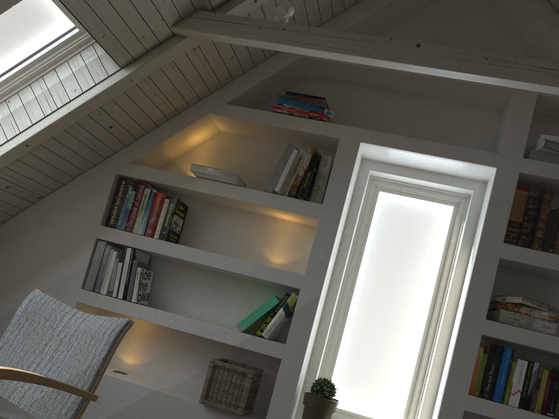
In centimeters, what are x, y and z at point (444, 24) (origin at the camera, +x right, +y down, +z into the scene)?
(82, -90, 275)

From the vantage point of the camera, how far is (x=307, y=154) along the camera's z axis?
2.50 metres

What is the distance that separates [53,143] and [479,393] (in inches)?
83.3

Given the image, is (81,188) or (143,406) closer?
(143,406)

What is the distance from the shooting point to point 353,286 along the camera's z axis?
259 cm

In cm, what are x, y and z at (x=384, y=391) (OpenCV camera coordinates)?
(51, 88, 248)

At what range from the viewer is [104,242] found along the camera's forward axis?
8.45ft

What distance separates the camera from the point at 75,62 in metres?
2.25

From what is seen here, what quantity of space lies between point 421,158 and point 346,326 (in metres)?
0.89

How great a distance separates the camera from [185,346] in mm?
2561

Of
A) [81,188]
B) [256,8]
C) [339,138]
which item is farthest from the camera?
[81,188]

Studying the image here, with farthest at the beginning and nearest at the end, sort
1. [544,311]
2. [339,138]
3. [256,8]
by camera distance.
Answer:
[339,138] > [256,8] > [544,311]

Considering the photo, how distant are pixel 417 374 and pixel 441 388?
0.21m

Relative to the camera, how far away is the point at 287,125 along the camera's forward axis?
2.54m

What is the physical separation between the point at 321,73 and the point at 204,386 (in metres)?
1.61

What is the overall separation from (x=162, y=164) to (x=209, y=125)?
335mm

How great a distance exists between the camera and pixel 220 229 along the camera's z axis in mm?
2687

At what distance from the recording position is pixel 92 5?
74.5 inches

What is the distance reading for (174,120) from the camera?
2.66m

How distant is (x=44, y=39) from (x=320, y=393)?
6.07ft

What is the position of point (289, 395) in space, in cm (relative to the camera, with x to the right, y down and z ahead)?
(4, 80, 221)

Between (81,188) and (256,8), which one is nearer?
(256,8)

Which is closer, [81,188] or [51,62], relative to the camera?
[51,62]
